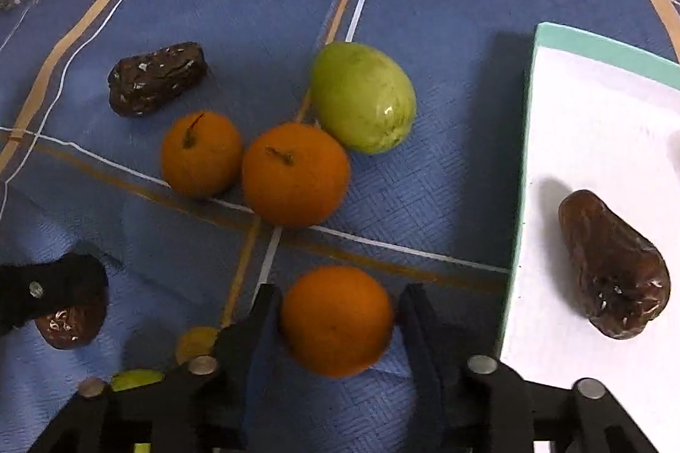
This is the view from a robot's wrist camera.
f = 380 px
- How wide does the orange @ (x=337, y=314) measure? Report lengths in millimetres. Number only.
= 33
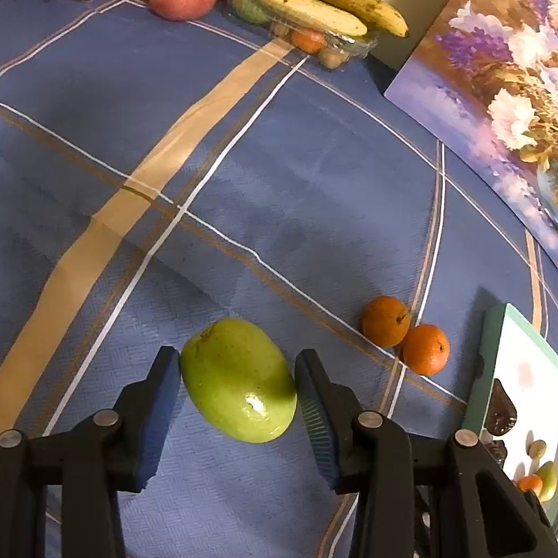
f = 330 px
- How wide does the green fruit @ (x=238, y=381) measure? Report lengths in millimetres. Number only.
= 35
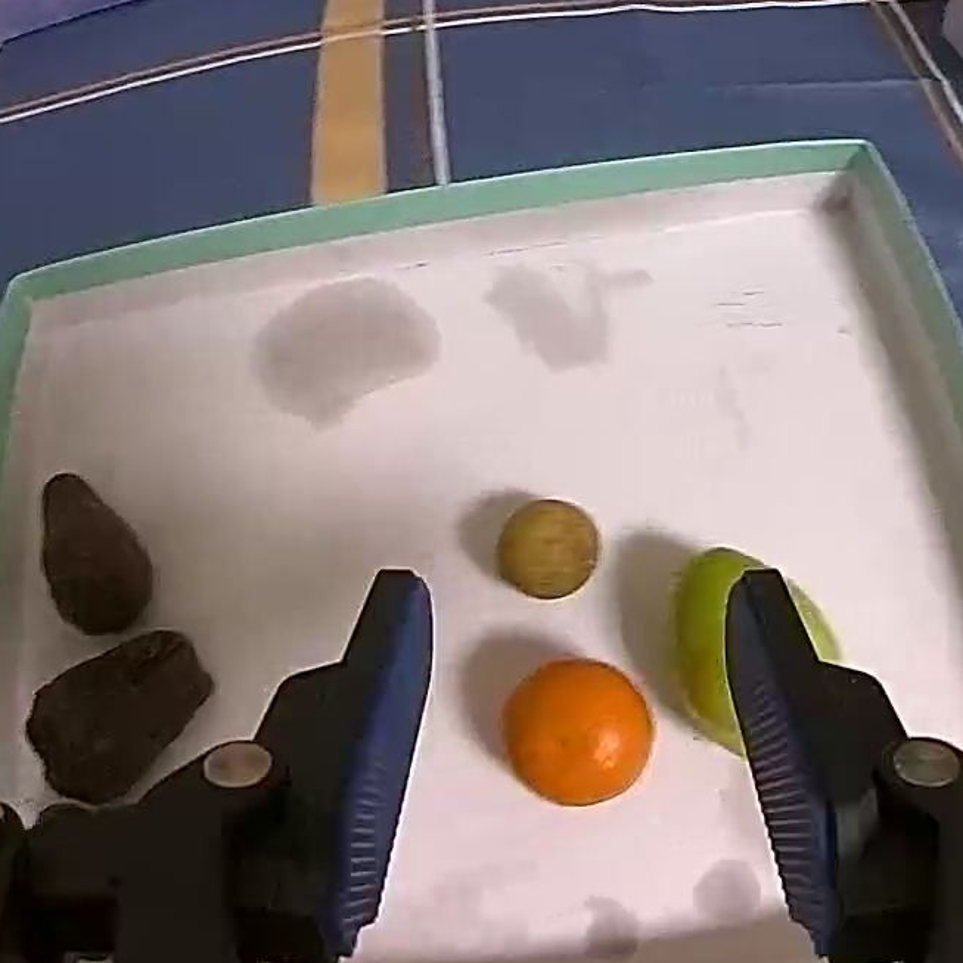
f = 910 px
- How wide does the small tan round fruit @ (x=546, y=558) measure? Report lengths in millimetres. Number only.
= 25
